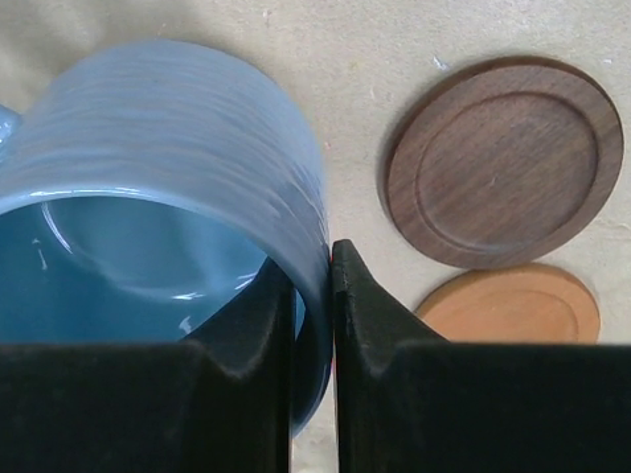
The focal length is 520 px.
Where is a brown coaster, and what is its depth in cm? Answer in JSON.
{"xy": [504, 160], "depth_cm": 19.2}
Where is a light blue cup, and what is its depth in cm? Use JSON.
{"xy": [158, 222], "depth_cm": 16.7}
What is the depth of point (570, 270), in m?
0.228
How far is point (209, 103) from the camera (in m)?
0.125
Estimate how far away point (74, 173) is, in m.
0.093
